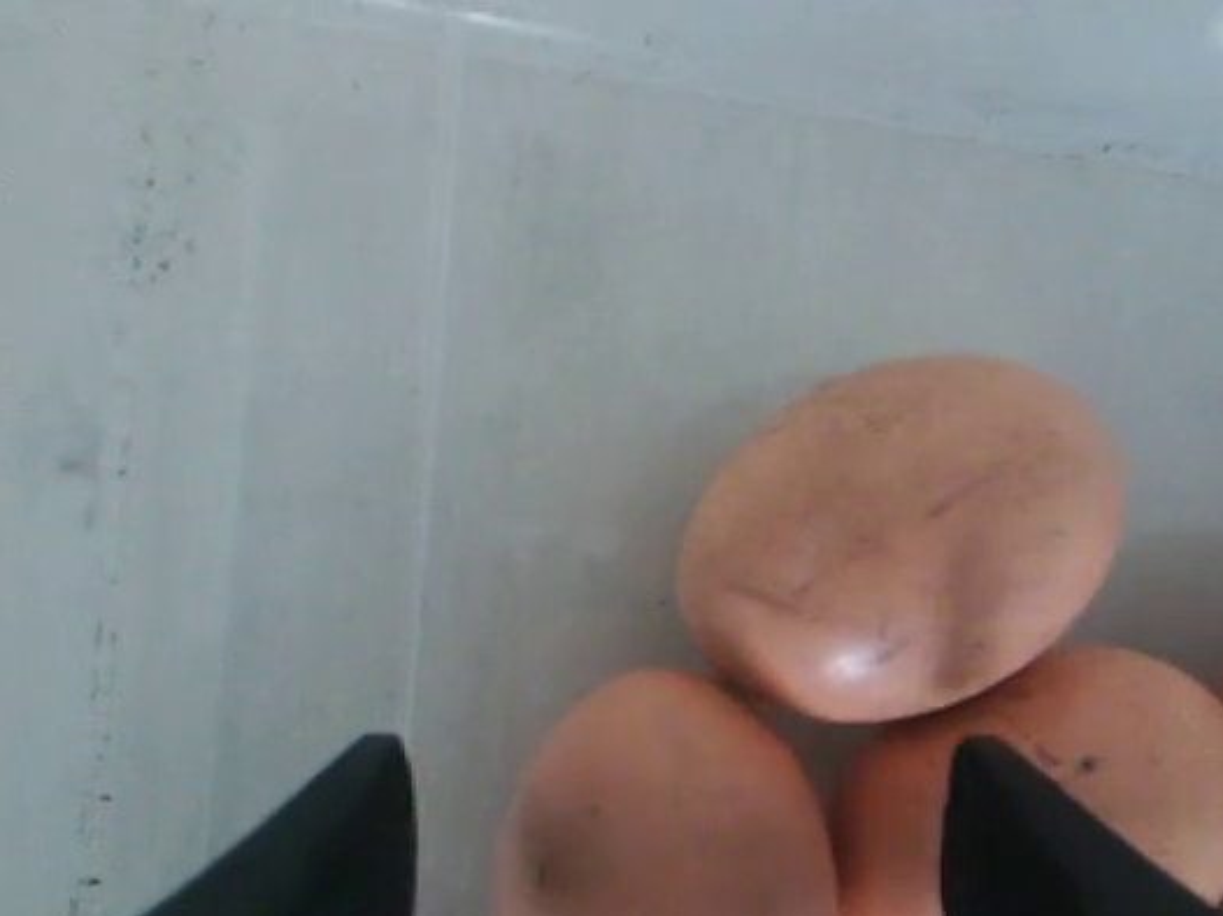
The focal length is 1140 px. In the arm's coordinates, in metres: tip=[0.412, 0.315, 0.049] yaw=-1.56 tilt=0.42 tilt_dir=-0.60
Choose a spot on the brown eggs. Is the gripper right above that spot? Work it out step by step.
Brown eggs: at (668, 896)
Where the gripper would land: (682, 801)
Gap right in the image: about -0.002 m
Gap up in the image: about -0.009 m
Image right, in the arm's axes = (cos(yaw), sin(yaw)) = (cos(-1.56), sin(-1.56)) = (0.011, -1.000)
Image up, in the arm's axes = (-sin(yaw), cos(yaw)) = (1.000, 0.011)
Move = gap right * image right + gap up * image up = -0.002 * (0.011, -1.000) + (-0.009) * (1.000, 0.011) = (-0.009, 0.002) m
Goal = tip + move = (0.412, 0.315) + (-0.009, 0.002) = (0.403, 0.317) m
Distance to move = sqrt((-0.009)^2 + 0.002^2) = 0.009 m
Lined up (within 0.02 m)? 0.009 < 0.02, so yes
